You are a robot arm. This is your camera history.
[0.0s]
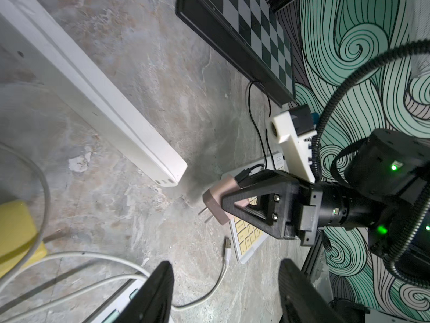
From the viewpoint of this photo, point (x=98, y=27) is 19.6 cm away.
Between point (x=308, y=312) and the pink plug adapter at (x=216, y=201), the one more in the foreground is point (x=308, y=312).
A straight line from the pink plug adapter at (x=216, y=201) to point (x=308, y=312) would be 14.8 cm long.
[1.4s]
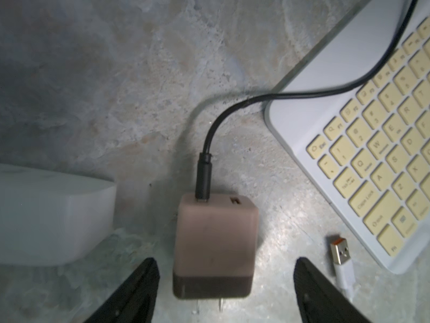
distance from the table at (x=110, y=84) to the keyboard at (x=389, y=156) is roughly 18.8 cm
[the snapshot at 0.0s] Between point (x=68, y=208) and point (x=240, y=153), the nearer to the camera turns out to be point (x=68, y=208).
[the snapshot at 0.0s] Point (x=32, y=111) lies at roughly 15.4 cm from the camera.
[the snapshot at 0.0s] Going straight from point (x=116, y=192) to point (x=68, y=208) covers 3.8 cm.
